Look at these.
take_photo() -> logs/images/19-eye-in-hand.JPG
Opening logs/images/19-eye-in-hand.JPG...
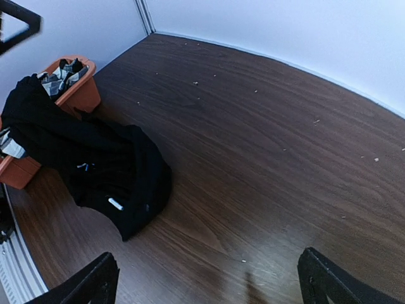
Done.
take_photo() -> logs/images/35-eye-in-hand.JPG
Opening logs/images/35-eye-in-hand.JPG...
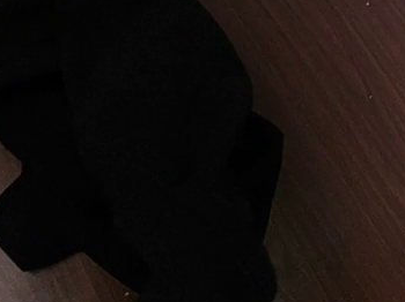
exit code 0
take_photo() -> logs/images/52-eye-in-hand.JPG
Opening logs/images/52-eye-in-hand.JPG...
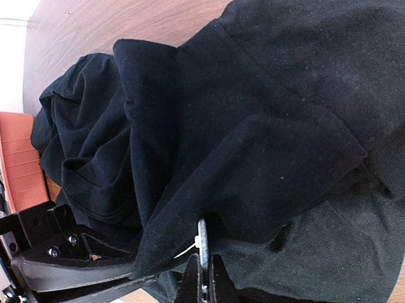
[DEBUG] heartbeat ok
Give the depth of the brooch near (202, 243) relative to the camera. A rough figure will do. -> I'd say 0.09 m.
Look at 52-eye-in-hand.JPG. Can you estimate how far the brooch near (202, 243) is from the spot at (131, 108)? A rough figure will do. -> It comes to 0.10 m.
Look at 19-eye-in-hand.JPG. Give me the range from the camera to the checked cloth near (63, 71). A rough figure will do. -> Somewhere near 0.44 m.
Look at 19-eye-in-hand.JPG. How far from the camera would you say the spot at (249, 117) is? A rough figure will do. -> About 0.40 m from the camera.
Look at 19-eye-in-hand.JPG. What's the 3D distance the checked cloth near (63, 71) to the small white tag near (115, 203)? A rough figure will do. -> Around 0.37 m.
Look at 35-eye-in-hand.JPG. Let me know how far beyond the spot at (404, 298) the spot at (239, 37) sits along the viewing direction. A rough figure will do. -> Close to 0.08 m.
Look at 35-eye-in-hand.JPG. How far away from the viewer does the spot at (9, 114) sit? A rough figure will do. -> 0.30 m from the camera.
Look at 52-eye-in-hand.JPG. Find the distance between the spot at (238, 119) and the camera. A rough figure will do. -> That's 0.14 m.
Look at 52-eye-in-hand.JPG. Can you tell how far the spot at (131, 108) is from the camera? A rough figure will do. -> 0.14 m.
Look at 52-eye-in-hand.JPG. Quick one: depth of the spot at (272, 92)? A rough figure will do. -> I'd estimate 0.13 m.
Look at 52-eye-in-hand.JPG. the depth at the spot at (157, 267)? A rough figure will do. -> I'd say 0.10 m.
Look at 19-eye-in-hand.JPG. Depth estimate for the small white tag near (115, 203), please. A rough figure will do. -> About 0.33 m from the camera.
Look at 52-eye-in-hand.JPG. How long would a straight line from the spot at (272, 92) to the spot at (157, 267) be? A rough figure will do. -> Estimated: 0.12 m.
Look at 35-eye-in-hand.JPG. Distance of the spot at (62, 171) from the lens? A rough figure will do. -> It's 0.30 m away.
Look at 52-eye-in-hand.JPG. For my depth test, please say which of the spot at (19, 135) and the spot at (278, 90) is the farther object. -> It's the spot at (19, 135).
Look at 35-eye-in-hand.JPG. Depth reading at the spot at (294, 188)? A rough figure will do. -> 0.34 m, roughly.
